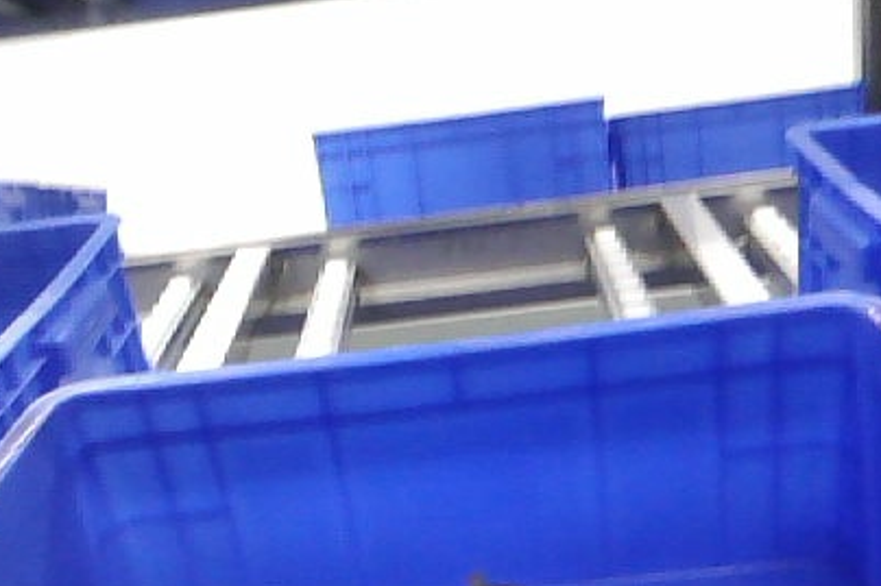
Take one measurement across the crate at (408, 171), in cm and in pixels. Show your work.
Actual size ≈ 39.2 cm
Opposite edges: (323, 181), (607, 146)
Apparent size = sqrt((607 - 323)^2 + (181 - 146)^2) = 286 px
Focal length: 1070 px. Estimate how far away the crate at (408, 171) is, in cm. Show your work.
Distance = focal length * actual size / apparent size = 1070 * 39.2 / 286 = 146.7 cm
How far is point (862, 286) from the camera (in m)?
0.657
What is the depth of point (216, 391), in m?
0.540
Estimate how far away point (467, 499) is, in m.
0.570
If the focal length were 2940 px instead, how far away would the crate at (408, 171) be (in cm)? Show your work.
Distance = focal length * actual size / apparent size = 2940 * 39.2 / 286 = 403.0 cm
